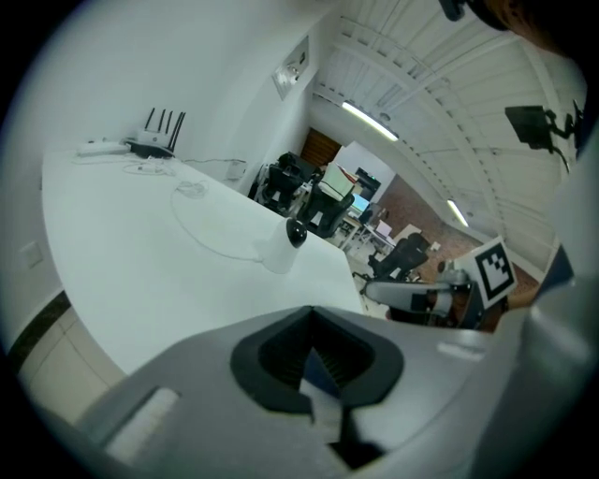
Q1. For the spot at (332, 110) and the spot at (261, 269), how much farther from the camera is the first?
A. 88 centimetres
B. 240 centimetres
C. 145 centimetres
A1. B

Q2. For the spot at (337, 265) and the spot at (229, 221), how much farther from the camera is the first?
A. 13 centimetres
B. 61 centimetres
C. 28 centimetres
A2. A

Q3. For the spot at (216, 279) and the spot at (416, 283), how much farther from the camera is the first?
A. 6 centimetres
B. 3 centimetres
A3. A

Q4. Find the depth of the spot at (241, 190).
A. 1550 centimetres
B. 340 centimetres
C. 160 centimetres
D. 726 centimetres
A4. C

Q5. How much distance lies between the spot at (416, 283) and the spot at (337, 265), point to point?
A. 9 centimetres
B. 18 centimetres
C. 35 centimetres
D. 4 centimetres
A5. C

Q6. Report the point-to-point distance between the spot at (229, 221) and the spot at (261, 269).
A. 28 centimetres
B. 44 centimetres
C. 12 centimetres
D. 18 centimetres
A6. D

